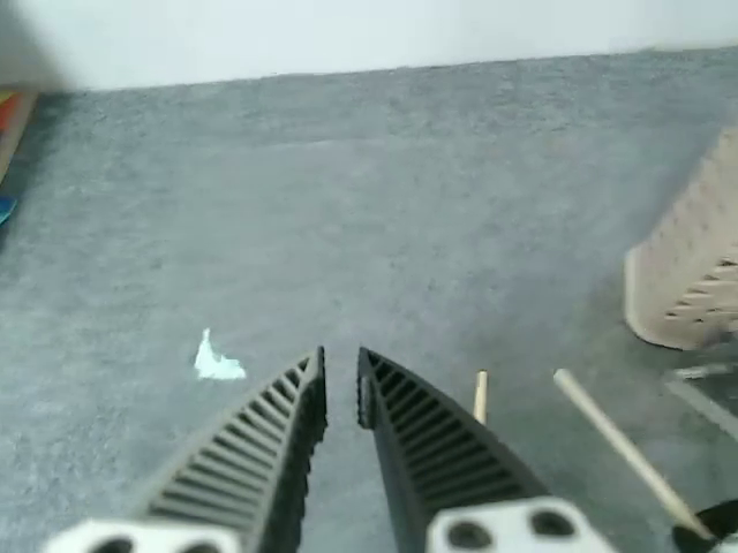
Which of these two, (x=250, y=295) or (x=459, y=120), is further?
(x=459, y=120)

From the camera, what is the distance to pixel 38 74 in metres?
0.480

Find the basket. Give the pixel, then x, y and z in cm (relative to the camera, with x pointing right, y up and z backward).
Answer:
(692, 277), at (17.1, 0.0, -27.4)

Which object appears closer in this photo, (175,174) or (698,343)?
(698,343)

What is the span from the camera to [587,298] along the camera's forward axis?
354 mm

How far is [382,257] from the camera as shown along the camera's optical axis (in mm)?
382

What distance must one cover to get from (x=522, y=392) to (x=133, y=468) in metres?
0.246

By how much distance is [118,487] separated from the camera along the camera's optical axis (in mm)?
317

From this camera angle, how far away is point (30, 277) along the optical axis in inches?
15.61

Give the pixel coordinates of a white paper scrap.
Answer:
[216,364]

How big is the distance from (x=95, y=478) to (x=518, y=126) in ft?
1.313

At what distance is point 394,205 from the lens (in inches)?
15.87

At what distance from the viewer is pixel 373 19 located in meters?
0.438

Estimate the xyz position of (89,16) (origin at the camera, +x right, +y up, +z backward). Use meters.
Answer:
(-0.230, 0.216, -0.432)

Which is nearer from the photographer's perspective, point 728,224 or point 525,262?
point 728,224

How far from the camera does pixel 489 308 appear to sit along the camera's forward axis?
356 mm

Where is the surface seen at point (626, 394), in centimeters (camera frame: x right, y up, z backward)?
(16.0, -7.2, -32.2)

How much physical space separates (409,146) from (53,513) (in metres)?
0.356

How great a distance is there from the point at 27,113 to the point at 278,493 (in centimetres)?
53.1
